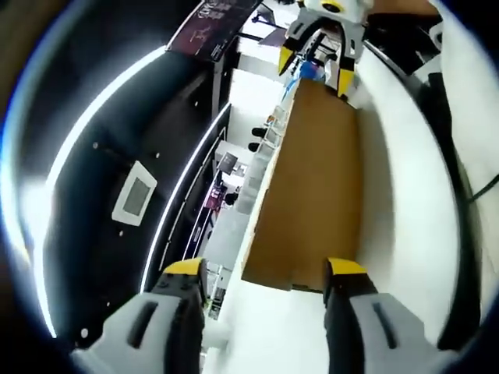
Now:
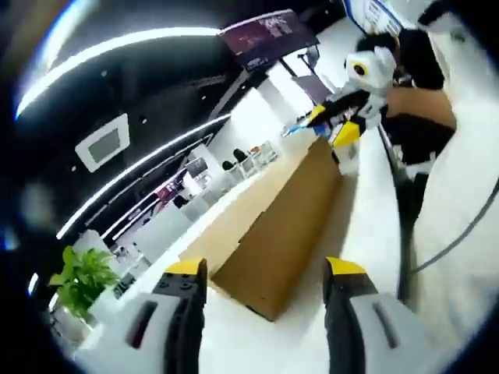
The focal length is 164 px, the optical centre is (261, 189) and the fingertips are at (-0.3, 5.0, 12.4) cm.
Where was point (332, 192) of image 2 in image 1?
[355, 130]
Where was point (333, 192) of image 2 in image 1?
[356, 131]
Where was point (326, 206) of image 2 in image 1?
[355, 146]
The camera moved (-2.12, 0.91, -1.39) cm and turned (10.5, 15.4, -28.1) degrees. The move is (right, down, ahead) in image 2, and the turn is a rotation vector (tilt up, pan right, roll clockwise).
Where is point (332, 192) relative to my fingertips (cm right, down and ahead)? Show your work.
Match in image 1: (355, 130)
Lens distortion: too large to triangulate
Estimated depth ≈ 27.6 cm
Right of the camera ≈ 12.7 cm
Down from the camera ≈ 0.5 cm
From the fingertips = (right, down, depth) - fingertips = (12.7, 0.5, 27.6) - (-0.3, 5.0, 12.4) = (13.0, -4.5, 15.2) cm
Between the fingers? no
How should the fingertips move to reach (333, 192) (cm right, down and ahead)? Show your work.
Match in image 1: (356, 131)
Lens distortion: too large to triangulate
Estimated depth ≈ 27.7 cm
Right of the camera ≈ 12.9 cm
Down from the camera ≈ 0.7 cm
From the fingertips = (right, down, depth) - fingertips = (12.9, 0.7, 27.7) - (-0.3, 5.0, 12.4) = (13.2, -4.3, 15.3) cm
Between the fingers? no
